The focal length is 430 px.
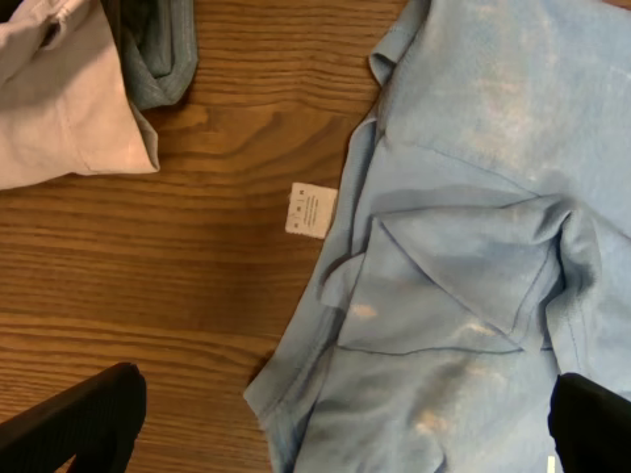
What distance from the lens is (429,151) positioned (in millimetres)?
212

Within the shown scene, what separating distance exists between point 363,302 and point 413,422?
0.069m

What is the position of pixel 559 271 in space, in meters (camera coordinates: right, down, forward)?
(0.116, 0.017, 0.193)

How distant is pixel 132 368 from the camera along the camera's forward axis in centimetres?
9.5

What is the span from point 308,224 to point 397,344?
0.077 metres

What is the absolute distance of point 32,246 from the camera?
0.831ft

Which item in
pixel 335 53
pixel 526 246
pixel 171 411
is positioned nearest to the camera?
pixel 526 246

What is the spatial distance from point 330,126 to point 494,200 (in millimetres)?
92

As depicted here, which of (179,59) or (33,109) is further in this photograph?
(179,59)

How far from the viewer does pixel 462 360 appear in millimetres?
198

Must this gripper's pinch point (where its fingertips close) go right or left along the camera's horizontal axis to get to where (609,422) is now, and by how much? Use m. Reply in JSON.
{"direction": "right", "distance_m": 0.045}

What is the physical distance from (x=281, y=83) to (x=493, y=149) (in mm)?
113

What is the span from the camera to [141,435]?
25.7 centimetres

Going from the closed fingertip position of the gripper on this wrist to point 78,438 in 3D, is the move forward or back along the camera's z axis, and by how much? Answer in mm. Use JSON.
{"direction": "back", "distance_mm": 18}

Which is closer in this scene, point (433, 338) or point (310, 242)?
point (433, 338)

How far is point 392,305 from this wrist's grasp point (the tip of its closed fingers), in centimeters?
10.8

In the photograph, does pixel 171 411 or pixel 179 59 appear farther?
pixel 171 411

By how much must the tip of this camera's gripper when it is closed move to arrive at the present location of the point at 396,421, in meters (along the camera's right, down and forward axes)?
(0.034, 0.061, 0.120)

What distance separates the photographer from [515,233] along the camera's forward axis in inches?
7.59

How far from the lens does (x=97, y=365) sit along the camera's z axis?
25.6 centimetres

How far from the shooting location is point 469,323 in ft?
0.635

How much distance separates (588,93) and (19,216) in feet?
1.018

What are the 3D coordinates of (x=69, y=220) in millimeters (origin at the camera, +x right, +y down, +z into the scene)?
(-136, -9, 248)

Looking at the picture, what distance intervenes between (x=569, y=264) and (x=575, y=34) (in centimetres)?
11.2

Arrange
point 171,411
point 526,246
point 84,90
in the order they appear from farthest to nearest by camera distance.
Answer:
point 171,411, point 526,246, point 84,90

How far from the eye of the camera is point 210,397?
24.7 cm

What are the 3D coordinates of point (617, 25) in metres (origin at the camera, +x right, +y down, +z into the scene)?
(0.145, -0.102, 0.193)
